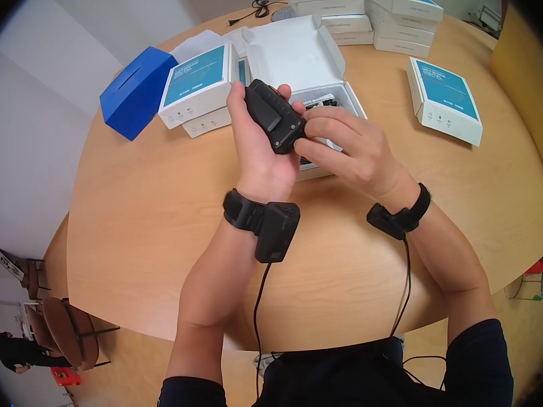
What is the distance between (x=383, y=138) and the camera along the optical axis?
0.20 m

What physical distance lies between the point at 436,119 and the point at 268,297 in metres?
0.48

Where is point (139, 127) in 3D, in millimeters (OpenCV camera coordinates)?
(-392, -232, 501)

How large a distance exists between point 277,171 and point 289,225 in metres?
0.07

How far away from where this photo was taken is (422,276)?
0.28 meters

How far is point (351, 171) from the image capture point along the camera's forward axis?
19.2 cm

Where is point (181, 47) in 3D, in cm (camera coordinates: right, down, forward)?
(-35.3, -63.3, 60.5)

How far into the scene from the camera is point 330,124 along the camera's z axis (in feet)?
0.58

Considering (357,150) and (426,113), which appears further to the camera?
(426,113)

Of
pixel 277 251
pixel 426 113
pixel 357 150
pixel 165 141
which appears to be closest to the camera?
pixel 357 150

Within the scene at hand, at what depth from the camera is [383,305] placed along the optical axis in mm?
286

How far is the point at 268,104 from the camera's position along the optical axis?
0.741 feet

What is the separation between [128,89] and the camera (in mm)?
415

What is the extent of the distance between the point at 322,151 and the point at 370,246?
0.21 metres

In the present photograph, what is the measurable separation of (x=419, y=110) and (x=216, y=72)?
16.67 inches

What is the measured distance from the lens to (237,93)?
0.22m

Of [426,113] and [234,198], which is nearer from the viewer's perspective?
[234,198]

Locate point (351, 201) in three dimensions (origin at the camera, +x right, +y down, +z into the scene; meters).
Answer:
(0.136, -0.004, 0.340)

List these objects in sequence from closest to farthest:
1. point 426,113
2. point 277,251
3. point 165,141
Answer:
point 277,251
point 426,113
point 165,141

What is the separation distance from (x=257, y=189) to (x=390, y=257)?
253mm

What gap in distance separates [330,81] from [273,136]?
0.24 meters

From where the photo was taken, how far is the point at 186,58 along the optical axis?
20.93 inches

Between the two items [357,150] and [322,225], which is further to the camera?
[322,225]
